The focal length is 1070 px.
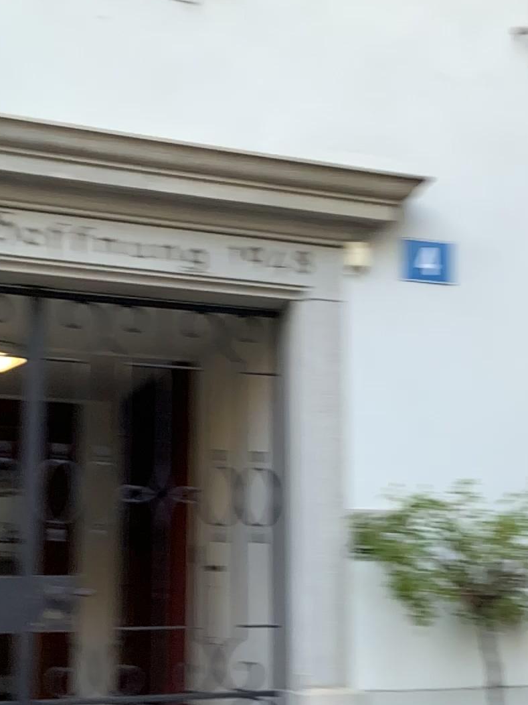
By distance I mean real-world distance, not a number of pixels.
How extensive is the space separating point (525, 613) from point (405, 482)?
0.60m

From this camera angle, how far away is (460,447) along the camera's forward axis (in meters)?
3.70

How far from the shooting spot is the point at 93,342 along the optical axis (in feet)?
14.5

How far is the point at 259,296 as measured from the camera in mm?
3613

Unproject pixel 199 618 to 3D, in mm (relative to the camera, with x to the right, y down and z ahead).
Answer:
(-294, 1201, 4807)

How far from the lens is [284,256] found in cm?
363

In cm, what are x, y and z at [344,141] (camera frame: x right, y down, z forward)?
(28, -74, 381)

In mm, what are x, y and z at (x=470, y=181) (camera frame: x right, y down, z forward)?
(750, -620, 3931)

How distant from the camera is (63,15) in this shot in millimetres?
3598

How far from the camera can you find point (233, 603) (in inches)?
187

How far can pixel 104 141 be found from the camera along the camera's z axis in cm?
338

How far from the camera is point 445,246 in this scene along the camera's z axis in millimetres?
3828

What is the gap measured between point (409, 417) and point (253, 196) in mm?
914

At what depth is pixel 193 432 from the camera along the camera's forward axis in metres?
4.96

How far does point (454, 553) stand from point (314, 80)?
1719 millimetres
